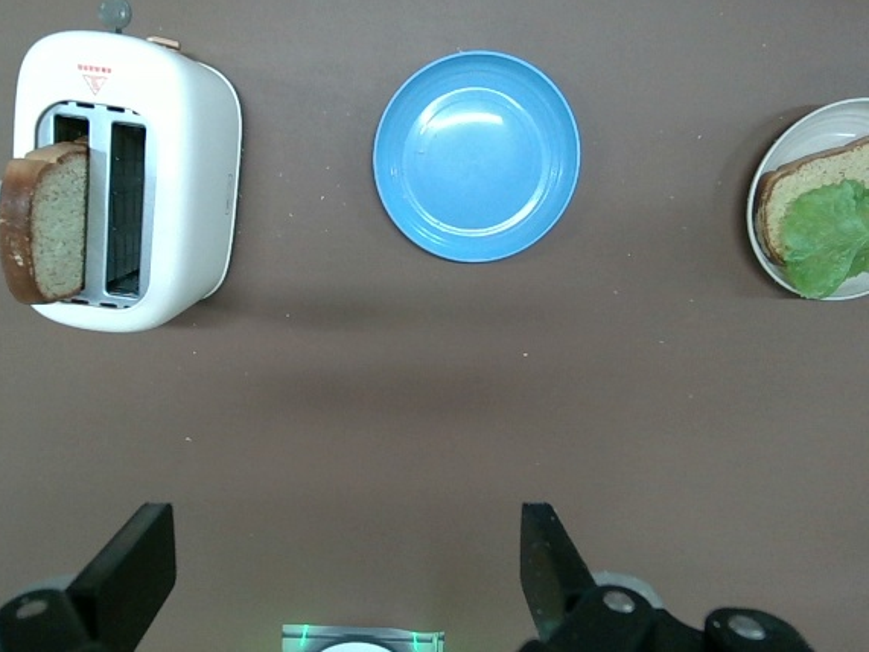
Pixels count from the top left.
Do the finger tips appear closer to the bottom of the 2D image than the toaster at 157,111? yes
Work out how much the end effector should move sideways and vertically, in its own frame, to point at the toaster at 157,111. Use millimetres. left 155, up 169
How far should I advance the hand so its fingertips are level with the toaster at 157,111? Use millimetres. 273
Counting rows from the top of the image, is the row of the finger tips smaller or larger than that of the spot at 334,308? larger
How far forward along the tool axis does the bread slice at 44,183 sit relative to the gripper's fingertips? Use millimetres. 223
